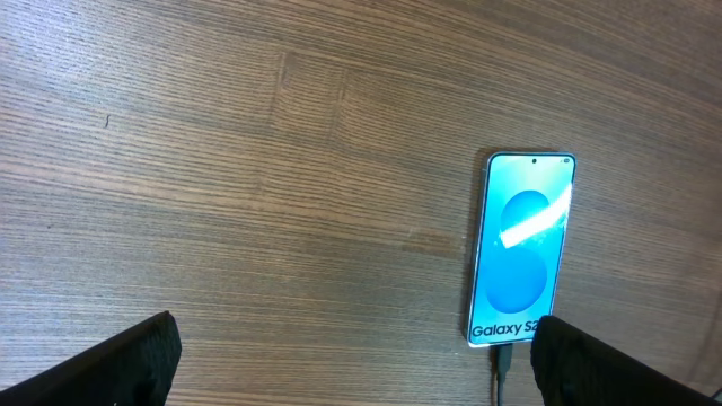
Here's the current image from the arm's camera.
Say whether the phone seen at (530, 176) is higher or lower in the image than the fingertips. The phone seen at (530, 176) is higher in the image.
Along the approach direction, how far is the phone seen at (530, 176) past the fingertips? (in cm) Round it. Looks like 16 cm.
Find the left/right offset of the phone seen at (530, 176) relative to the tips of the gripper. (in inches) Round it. It's 5 in to the right.
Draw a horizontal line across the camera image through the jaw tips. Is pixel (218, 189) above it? Yes.
